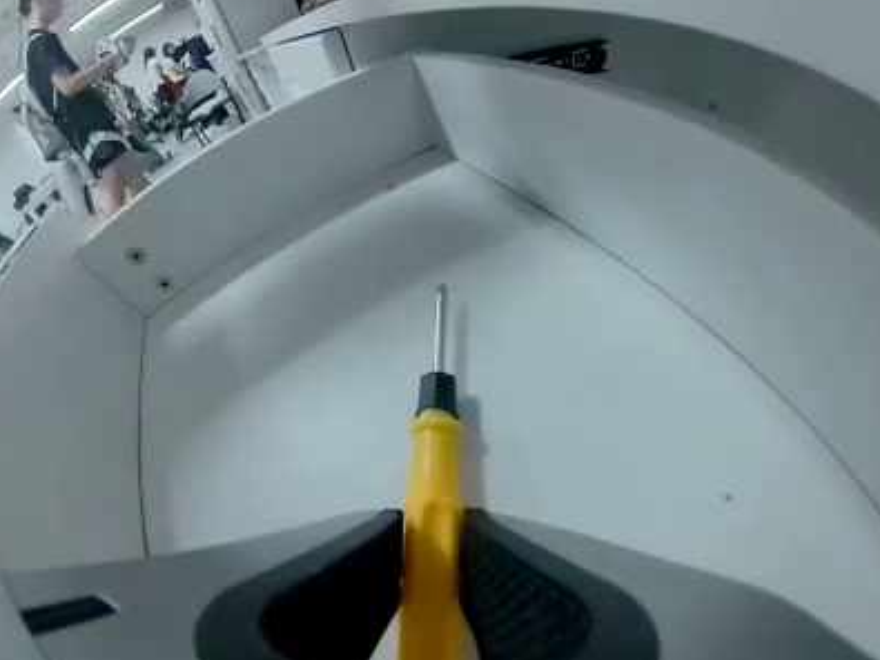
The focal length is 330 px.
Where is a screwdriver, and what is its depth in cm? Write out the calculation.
Pixel: (433, 476)
Opposite edges: (406, 501), (462, 504)
Size in pixels = √((462 − 406)² + (504 − 501)²) = 56 px
Physical size ≈ 1.9 cm
Distance = focal length × physical size ÷ size in pixels = 330 × 1.9 ÷ 56 = 11.2 cm
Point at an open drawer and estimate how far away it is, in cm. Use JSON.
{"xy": [685, 433], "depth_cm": 11.1}
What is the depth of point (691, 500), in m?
0.098
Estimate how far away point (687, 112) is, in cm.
8.9
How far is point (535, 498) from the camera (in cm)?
11.2
